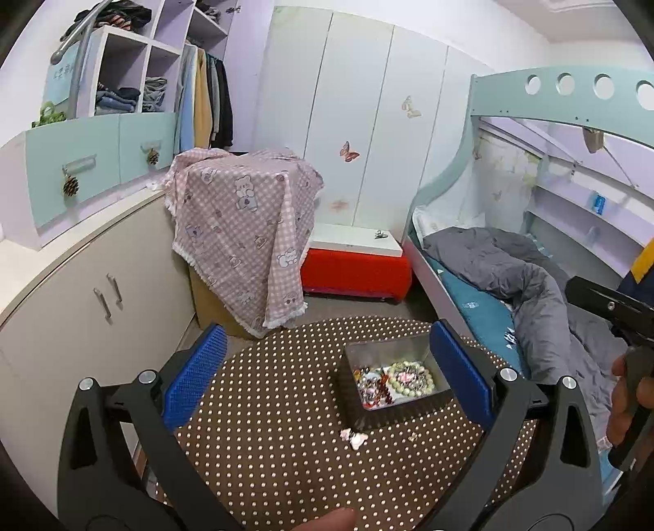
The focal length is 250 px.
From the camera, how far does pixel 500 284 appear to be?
3.404ft

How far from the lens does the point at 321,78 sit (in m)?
1.27

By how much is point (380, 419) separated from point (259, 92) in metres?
1.64

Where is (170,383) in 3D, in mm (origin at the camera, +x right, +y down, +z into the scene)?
(-53, 44, 64)

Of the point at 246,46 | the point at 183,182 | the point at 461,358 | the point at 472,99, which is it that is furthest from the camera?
the point at 472,99

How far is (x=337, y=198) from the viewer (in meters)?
1.64

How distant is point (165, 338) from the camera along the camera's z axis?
845 mm

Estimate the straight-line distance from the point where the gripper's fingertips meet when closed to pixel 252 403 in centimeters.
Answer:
21.7

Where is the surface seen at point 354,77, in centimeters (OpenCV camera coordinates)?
(16.3, -107.4, 127.1)

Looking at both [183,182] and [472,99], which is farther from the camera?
[472,99]

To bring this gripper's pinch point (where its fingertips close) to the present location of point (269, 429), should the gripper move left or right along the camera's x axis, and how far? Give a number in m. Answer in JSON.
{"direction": "left", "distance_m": 0.067}

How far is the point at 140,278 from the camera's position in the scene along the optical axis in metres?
0.67

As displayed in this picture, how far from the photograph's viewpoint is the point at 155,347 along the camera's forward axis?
75.9 cm

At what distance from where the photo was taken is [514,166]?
1518mm

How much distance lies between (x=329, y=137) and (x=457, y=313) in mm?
1225

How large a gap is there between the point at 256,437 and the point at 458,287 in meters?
1.15

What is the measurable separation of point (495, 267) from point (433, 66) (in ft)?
4.32

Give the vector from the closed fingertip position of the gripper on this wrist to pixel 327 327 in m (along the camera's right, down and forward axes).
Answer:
(-0.002, 0.088, 0.273)

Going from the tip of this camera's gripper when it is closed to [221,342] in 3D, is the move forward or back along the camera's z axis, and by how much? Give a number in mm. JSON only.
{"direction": "back", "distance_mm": 26}

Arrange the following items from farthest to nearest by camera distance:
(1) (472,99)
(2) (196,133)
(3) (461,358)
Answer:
1. (1) (472,99)
2. (2) (196,133)
3. (3) (461,358)

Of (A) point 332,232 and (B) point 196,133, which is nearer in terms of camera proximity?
(B) point 196,133

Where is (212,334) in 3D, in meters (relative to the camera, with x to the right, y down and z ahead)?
(-0.050, 0.036, 0.098)

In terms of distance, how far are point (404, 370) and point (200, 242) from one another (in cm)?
89.4

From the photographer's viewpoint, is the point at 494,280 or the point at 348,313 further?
the point at 348,313

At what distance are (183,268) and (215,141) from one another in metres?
0.67

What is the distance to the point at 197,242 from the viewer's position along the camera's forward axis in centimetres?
93.1

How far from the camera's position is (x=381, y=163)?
154.0cm
